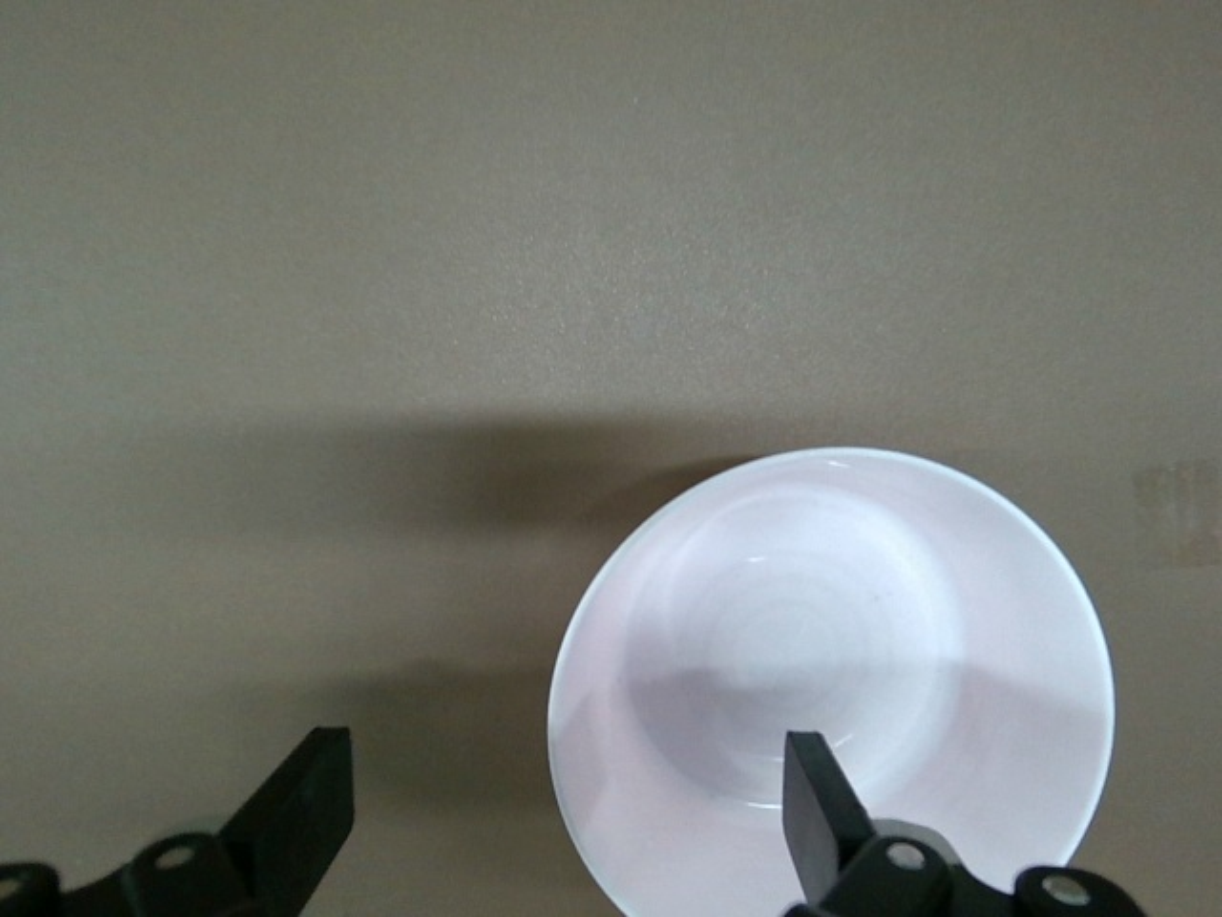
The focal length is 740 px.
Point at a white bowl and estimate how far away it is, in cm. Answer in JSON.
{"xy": [863, 597], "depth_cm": 19.2}
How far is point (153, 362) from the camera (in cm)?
18.3
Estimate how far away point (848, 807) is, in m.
0.118
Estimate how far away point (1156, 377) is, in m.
0.185
